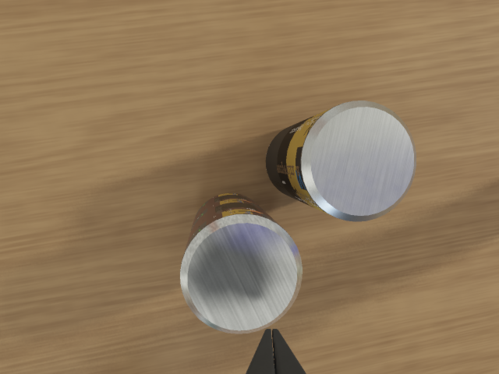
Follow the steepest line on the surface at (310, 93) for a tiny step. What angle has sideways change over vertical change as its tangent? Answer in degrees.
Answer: 90°
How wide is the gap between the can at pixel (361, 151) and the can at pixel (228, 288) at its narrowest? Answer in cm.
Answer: 2.2 cm
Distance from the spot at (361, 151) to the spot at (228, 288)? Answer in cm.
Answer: 10.1 cm
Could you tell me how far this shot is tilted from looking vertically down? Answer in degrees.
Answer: 8°
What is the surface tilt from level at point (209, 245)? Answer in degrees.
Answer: 0°
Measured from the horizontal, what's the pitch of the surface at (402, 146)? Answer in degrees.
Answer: 0°
